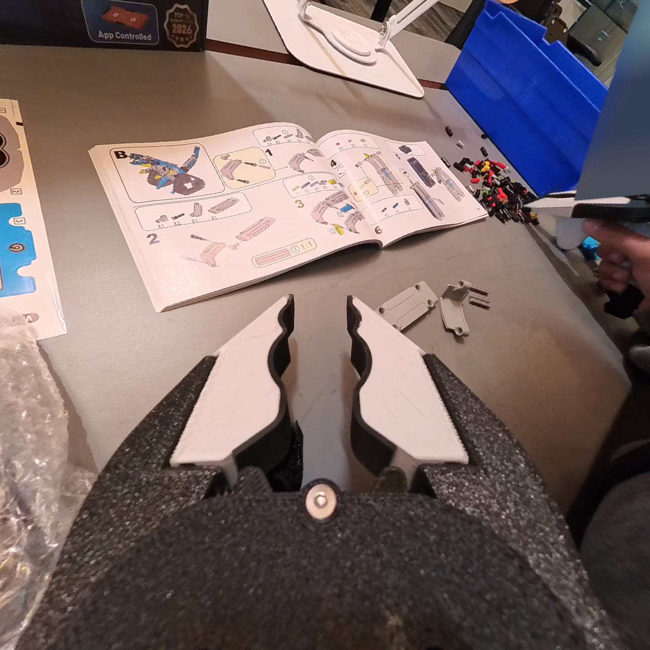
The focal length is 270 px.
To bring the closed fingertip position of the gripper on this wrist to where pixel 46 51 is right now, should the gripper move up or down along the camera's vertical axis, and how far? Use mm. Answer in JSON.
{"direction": "up", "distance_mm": 184}

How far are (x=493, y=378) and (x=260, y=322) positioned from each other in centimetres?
20.8

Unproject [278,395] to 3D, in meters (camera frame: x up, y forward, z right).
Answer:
(-0.020, 0.078, -0.013)

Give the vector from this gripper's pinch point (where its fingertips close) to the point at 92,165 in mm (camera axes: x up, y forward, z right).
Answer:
(88, 22, -149)

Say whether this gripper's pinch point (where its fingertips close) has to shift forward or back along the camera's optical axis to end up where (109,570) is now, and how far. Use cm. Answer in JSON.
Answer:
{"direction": "back", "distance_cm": 10.7}

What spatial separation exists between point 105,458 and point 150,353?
0.163ft

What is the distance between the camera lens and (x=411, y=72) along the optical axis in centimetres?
43.7

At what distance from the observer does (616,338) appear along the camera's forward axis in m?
0.329

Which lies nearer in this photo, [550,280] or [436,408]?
[436,408]

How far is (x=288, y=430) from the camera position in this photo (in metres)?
0.080

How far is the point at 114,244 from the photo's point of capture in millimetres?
160

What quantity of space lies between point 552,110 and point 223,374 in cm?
54.6

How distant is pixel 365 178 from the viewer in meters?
0.255

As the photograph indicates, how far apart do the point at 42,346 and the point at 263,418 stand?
0.130 meters

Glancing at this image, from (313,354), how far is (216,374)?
0.314ft

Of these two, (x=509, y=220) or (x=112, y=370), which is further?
(x=509, y=220)

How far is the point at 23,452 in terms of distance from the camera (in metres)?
0.087

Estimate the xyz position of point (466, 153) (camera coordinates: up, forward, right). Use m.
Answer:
(0.248, 0.395, 0.205)

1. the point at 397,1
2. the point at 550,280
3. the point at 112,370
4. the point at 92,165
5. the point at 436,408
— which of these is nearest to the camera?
the point at 436,408

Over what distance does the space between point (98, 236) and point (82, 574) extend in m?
0.172

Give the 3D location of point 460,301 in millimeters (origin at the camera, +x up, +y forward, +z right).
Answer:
(21, 248, 123)

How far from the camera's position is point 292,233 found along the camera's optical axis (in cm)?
19.6

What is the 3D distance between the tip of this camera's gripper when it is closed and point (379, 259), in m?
0.105

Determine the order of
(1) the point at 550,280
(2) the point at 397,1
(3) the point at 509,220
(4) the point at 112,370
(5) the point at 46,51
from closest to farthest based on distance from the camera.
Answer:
1. (4) the point at 112,370
2. (5) the point at 46,51
3. (1) the point at 550,280
4. (3) the point at 509,220
5. (2) the point at 397,1

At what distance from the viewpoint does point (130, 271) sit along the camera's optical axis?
6.17 inches

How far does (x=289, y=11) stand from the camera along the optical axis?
364mm
